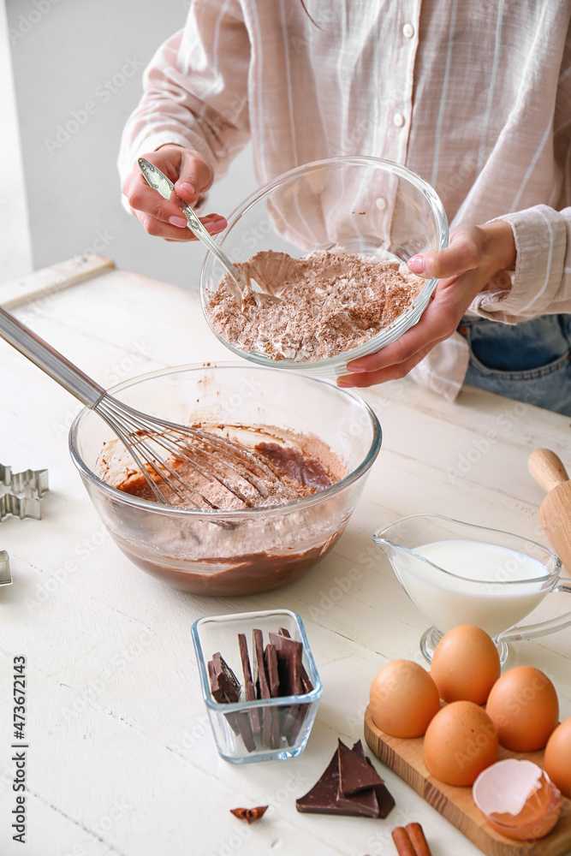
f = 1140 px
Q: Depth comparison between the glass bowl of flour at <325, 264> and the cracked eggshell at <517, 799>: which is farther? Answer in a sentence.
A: Comparing the glass bowl of flour at <325, 264> with the cracked eggshell at <517, 799>, the object at greater depth is the glass bowl of flour.
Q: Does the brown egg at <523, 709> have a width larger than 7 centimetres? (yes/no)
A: no
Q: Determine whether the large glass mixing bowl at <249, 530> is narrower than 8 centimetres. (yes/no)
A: no
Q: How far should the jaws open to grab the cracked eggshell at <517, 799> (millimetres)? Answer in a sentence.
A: The estimated width of the cracked eggshell at <517, 799> is 43 millimetres.
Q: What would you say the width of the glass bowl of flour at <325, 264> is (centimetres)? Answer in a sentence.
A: From the image, the width of the glass bowl of flour at <325, 264> is estimated at 19.3 centimetres.
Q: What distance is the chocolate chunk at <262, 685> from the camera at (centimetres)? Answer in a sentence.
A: Along the camera's viewing axis, the chocolate chunk at <262, 685> is 68.9 centimetres out.
